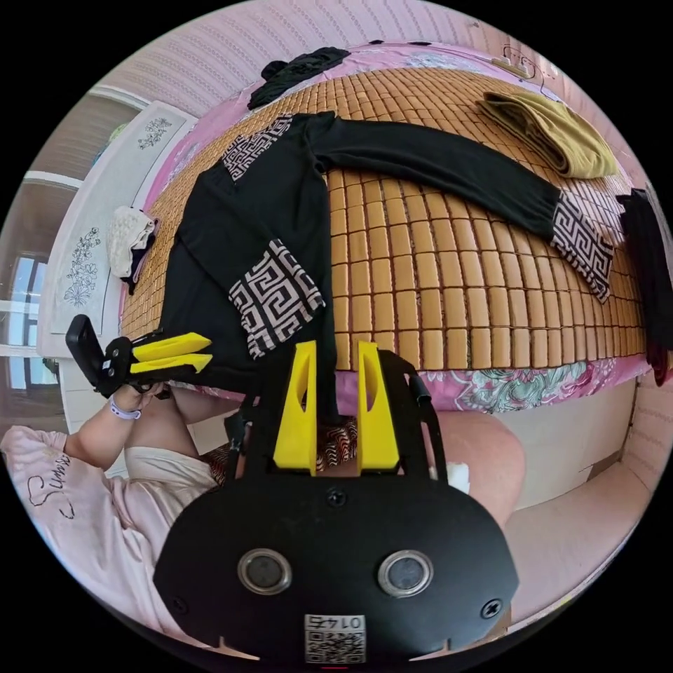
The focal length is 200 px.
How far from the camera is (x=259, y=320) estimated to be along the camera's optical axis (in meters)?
0.231

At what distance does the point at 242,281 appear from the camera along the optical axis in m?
0.246

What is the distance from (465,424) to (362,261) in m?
0.198

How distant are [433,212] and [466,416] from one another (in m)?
0.215

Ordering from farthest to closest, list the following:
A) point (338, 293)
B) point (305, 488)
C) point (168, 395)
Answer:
point (168, 395) > point (338, 293) > point (305, 488)

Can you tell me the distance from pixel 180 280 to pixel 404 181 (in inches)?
16.41

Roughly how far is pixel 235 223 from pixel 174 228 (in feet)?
1.084

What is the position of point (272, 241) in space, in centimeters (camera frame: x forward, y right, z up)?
(23.0, -8.1, 13.3)

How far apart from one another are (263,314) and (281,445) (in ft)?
0.634

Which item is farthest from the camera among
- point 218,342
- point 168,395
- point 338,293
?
point 168,395

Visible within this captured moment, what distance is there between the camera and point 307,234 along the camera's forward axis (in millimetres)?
213

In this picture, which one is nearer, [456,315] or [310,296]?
[456,315]

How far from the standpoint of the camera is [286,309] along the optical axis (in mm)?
218

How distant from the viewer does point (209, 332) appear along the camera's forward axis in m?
0.269

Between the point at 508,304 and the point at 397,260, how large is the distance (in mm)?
116

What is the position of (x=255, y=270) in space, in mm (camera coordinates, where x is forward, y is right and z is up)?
(240, -104, 97)

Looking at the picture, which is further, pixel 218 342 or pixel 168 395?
pixel 168 395

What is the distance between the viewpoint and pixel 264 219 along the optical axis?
0.239 metres

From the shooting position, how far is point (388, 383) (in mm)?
87

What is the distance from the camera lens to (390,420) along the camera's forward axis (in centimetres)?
7.1

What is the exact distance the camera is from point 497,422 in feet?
0.519

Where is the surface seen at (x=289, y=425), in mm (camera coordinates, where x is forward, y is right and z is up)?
(70, -17, -31)

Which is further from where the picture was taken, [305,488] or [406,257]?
[406,257]
